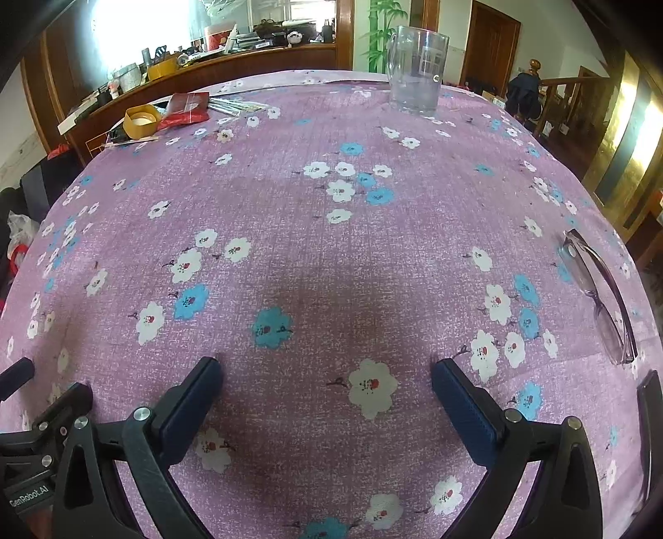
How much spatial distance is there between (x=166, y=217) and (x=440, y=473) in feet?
0.816

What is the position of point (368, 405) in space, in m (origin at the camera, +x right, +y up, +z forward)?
(0.018, -0.053, 0.103)

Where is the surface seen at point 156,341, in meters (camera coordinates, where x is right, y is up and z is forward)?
(-0.096, -0.031, 0.118)

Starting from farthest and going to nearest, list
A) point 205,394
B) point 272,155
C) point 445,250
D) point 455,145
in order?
1. point 455,145
2. point 272,155
3. point 445,250
4. point 205,394

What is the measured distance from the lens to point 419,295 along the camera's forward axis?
0.134m

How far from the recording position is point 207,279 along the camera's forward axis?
5.55 inches

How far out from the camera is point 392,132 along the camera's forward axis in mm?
256

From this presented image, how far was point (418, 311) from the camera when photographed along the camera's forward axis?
0.129m

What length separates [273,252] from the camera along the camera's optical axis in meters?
0.152

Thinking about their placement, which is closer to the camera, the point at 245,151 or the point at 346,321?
the point at 346,321

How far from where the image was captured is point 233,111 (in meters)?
0.313

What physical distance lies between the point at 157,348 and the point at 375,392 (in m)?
0.117

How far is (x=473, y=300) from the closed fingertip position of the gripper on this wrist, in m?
0.090

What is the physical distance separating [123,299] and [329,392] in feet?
0.482

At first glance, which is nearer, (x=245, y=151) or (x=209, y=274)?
(x=209, y=274)

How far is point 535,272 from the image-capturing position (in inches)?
5.65

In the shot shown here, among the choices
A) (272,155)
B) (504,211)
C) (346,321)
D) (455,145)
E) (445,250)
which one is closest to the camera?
(346,321)

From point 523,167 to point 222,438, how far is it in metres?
0.408

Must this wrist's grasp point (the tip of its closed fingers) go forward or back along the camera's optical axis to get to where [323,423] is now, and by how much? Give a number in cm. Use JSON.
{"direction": "back", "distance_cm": 3.0}

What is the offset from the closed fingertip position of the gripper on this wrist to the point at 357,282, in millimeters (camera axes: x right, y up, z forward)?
(16, 38, 10)

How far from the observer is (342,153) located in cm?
22.2

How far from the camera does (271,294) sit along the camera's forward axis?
0.135 m

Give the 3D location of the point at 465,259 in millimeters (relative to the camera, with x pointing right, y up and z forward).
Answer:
(91, 18, 149)

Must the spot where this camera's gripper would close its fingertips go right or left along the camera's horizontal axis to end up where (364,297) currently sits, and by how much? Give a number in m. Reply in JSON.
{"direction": "right", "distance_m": 0.019}

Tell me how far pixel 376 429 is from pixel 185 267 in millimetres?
143

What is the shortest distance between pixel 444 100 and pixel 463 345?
489 mm
